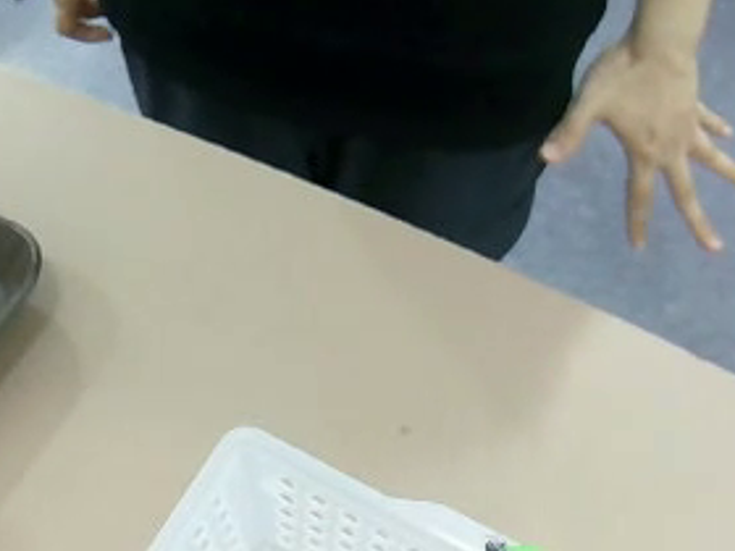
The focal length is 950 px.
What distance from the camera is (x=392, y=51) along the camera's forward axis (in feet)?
1.758

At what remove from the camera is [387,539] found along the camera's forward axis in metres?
0.296

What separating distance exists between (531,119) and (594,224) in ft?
3.277

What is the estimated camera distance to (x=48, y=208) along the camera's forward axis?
0.447 metres

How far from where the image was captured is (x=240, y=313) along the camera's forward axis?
0.415m

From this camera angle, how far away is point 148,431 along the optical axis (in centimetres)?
38.2

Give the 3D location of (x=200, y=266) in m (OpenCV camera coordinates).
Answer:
(-0.075, -0.005, 0.429)

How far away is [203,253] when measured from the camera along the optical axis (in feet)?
1.420

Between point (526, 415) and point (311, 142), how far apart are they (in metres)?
0.319

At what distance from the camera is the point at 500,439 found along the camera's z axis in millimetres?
385

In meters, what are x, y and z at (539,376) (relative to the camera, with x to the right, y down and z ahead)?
(0.074, 0.042, 0.402)

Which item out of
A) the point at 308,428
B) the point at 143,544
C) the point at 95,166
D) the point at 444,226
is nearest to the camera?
the point at 143,544

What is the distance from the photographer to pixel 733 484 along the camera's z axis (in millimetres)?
377

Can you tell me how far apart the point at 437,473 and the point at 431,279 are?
9.3 cm

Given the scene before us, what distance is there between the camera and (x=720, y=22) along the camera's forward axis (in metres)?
1.873

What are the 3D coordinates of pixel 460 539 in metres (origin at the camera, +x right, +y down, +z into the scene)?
(0.030, 0.080, 0.285)

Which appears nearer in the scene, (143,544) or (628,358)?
(143,544)

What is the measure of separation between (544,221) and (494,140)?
98.6cm

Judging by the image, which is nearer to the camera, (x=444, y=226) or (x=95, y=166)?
(x=95, y=166)

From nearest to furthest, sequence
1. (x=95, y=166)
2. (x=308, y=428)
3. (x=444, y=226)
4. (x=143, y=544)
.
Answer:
(x=143, y=544), (x=308, y=428), (x=95, y=166), (x=444, y=226)

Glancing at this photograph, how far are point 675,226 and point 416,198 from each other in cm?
102.8

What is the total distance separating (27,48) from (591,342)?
1.608 m
